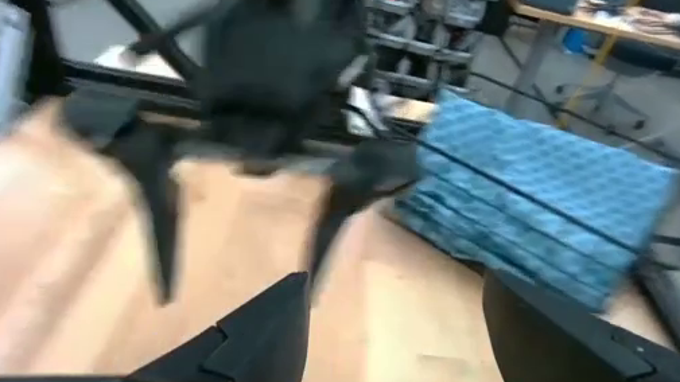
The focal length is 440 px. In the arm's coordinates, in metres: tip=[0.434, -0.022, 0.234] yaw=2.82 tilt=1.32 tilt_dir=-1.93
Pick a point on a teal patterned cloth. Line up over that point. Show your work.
Teal patterned cloth: at (591, 179)
Spot straight below the gripper: below the image
Gap right in the image ≈ 0.264 m
Gap up in the image ≈ 0.322 m
Image right, in the arm's axes = (cos(yaw), sin(yaw)) = (cos(2.82), sin(2.82)) = (-0.949, 0.316)
Image up, in the arm's axes = (-sin(yaw), cos(yaw)) = (-0.316, -0.949)
Move = gap right × image right + gap up × image up = 0.264 × (-0.949, 0.316) + 0.322 × (-0.316, -0.949) = (-0.352, -0.222) m
Goal = tip + move = (0.434, -0.022) + (-0.352, -0.222) = (0.082, -0.244) m
Length of the move = √((-0.352)² + (-0.222)²) = 0.416 m
Lined up to begin with (within 0.02 m)? 0.416 ≥ 0.02, so no
